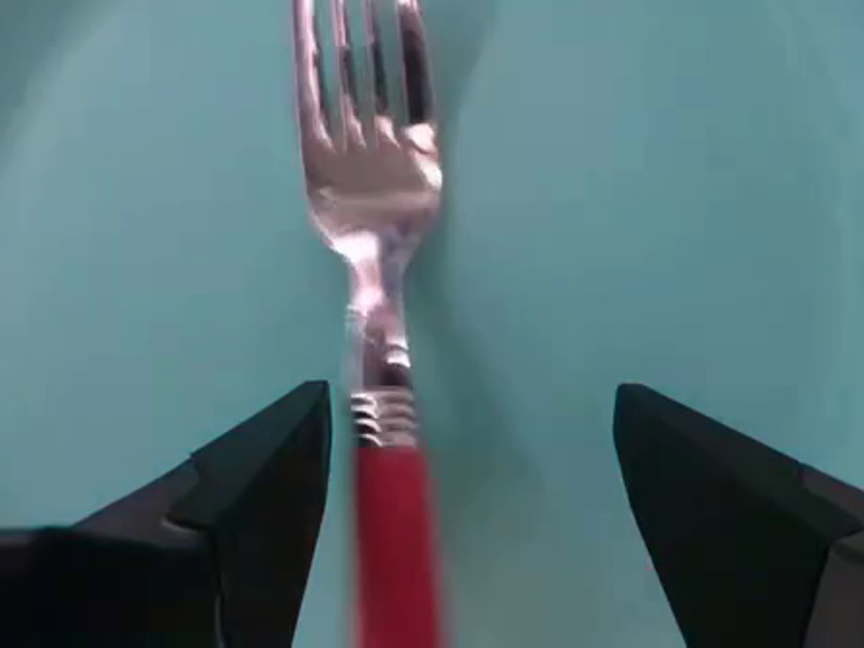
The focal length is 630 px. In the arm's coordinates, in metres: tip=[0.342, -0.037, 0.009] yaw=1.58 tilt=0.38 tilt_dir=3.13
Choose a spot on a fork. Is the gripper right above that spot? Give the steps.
Fork: pixel (371, 166)
Where the gripper would land: (481, 401)
Error right in the picture ≈ -0.022 m
Error up in the picture ≈ 0.046 m
Picture right, in the arm's axes = (cos(yaw), sin(yaw)) = (cos(1.58), sin(1.58)) = (-0.009, 1.000)
Picture up, in the arm's axes = (-sin(yaw), cos(yaw)) = (-1.000, -0.009)
Move = error right * picture right + error up * picture up = -0.022 * (-0.009, 1.000) + 0.046 * (-1.000, -0.009) = (-0.046, -0.022) m
Target = tip + move = (0.342, -0.037) + (-0.046, -0.022) = (0.296, -0.059) m
Distance to move = sqrt((-0.046)^2 + (-0.022)^2) = 0.051 m
Lined up (within 0.02 m)? 0.051 >= 0.02, so no
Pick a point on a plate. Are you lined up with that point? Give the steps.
Plate: pixel (737, 184)
Where the gripper would land: (481, 401)
Error right in the picture ≈ 0.054 m
Error up in the picture ≈ 0.046 m
Picture right, in the arm's axes = (cos(yaw), sin(yaw)) = (cos(1.58), sin(1.58)) = (-0.009, 1.000)
Picture up, in the arm's axes = (-sin(yaw), cos(yaw)) = (-1.000, -0.009)
Move = error right * picture right + error up * picture up = 0.054 * (-0.009, 1.000) + 0.046 * (-1.000, -0.009) = (-0.046, 0.054) m
Target = tip + move = (0.342, -0.037) + (-0.046, 0.054) = (0.296, 0.017) m
Distance to move = sqrt((-0.046)^2 + 0.054^2) = 0.071 m
Lined up (within 0.02 m)? 0.071 >= 0.02, so no
